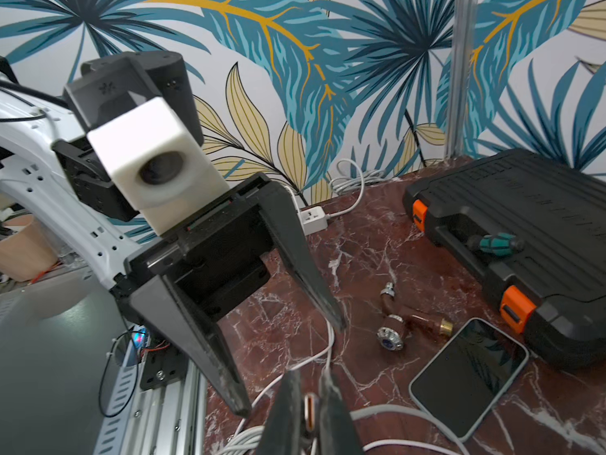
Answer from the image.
- i need the depth for the point at (104, 154)
Measure in m.
- ~0.098 m
- Tell me which of the point at (442, 449) and the point at (482, 214) sits nearer to the lens.
- the point at (442, 449)
- Depth ordering question: the point at (261, 115) in front of the point at (528, 231) relative to the camera? Return a boolean.
- false
- Ranking the point at (50, 312) and the point at (510, 312) by distance from the camera, which comes out farther?
- the point at (50, 312)
